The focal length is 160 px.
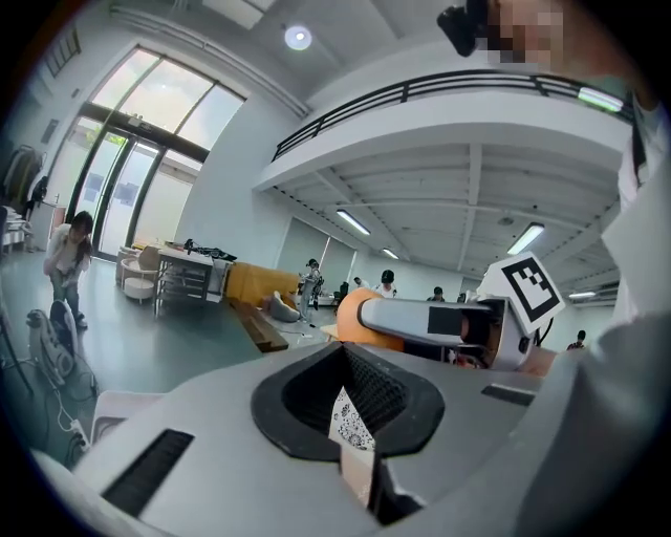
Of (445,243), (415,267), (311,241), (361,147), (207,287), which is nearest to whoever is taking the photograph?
(361,147)

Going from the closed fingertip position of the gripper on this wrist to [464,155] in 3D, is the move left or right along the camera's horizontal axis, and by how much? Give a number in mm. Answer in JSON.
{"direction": "right", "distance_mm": 1182}

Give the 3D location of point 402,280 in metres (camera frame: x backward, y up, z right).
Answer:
(-5.384, -0.493, 2.276)

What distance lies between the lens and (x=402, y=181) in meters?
1.862

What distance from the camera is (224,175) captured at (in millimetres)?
2456

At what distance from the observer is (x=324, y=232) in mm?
4645

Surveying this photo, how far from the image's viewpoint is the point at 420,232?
3.210 meters

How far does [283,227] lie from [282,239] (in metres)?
0.310

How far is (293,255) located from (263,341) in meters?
2.592

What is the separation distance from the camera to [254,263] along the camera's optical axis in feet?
10.931

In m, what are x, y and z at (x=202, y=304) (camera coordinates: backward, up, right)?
(-1.950, -0.580, -2.059)

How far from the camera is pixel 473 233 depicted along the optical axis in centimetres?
234.1

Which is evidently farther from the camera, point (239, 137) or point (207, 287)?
point (239, 137)

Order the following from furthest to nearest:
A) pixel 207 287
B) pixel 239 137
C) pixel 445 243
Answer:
pixel 445 243, pixel 239 137, pixel 207 287

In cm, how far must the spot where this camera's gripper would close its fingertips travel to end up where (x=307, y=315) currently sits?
368.5

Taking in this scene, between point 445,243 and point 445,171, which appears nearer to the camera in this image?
point 445,171

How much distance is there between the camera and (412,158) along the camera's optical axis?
4.630ft

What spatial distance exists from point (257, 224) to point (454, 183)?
358.2cm

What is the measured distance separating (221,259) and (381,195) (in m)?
2.853

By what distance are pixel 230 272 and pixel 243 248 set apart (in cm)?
59.0

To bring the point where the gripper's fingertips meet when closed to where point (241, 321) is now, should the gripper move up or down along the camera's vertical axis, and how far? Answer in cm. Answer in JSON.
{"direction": "down", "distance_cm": 76.5}

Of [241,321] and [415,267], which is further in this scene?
[415,267]

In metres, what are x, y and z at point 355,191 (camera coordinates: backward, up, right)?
(-2.495, 1.264, 0.300)

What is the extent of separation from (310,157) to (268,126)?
8.402ft

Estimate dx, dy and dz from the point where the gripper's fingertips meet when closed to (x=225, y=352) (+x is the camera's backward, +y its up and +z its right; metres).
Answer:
(-1.159, -0.808, -1.124)

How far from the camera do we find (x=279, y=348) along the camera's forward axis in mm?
2042

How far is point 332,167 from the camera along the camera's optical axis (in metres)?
2.025
